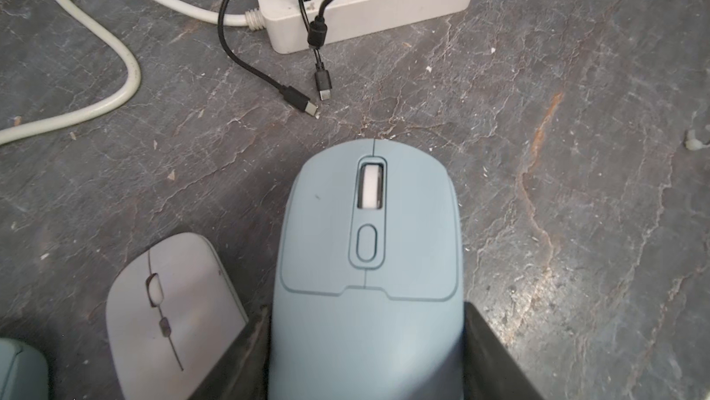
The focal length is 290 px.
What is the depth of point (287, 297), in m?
0.087
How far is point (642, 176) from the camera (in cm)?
19.2
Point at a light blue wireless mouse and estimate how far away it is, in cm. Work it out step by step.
Location: (367, 326)
Edges: (275, 285), (462, 285)
Apparent size = 462 − 275 = 187 px
Physical size ≈ 5.6 cm
Depth = focal length × physical size ÷ apparent size = 290 × 5.6 ÷ 187 = 8.7 cm
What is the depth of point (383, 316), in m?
0.080
